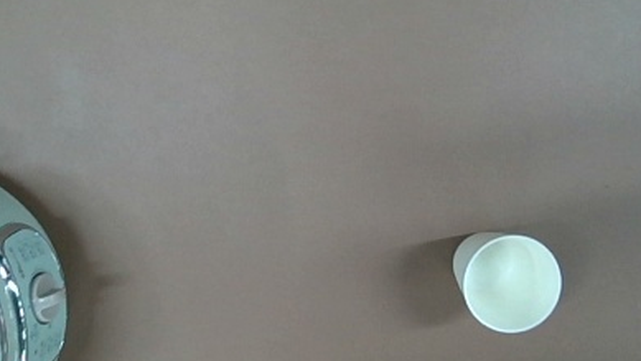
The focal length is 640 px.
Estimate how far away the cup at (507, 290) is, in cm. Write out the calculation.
Real span ≈ 8.4 cm
Edges: (507, 234), (507, 332)
Apparent span = 332 - 234 = 98 px
Distance from the camera = focal length * real span / apparent span = 640 * 8.4 / 98 = 54.9 cm
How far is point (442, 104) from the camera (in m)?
0.565
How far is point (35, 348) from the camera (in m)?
0.500
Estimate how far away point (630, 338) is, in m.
0.583
